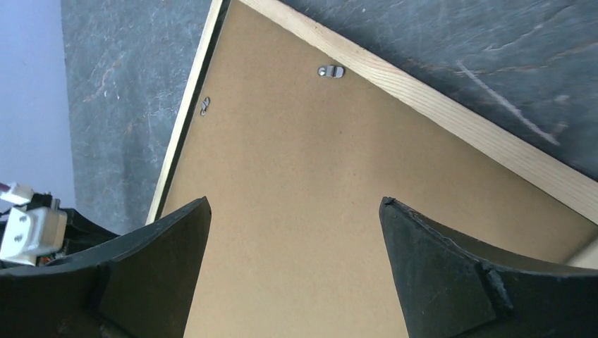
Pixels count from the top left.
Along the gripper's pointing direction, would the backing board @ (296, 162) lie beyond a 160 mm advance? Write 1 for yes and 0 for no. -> 0
